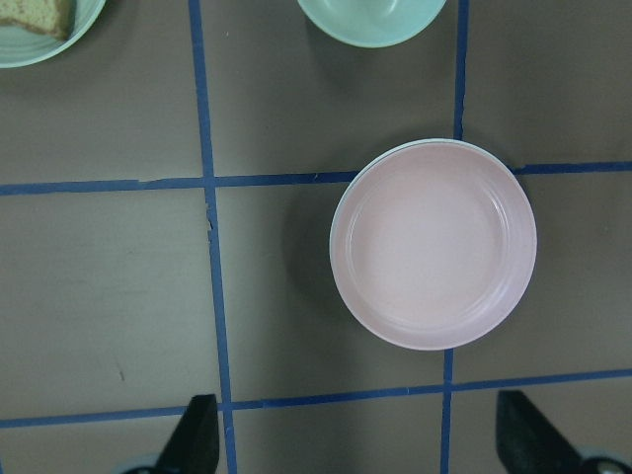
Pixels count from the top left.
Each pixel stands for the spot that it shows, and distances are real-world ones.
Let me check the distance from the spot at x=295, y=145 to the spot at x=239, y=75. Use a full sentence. The 3D distance between the spot at x=295, y=145 and the spot at x=239, y=75 comes to 86 millimeters.
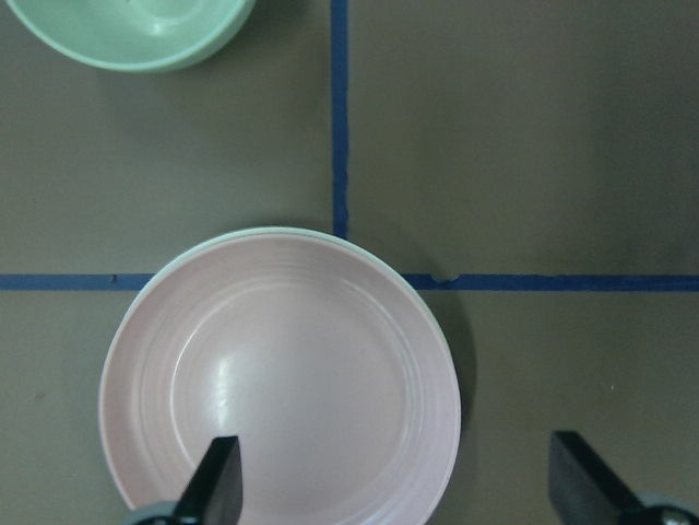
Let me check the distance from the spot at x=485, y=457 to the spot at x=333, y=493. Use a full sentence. The 3D distance between the spot at x=485, y=457 and the spot at x=333, y=493 comes to 102 millimeters.
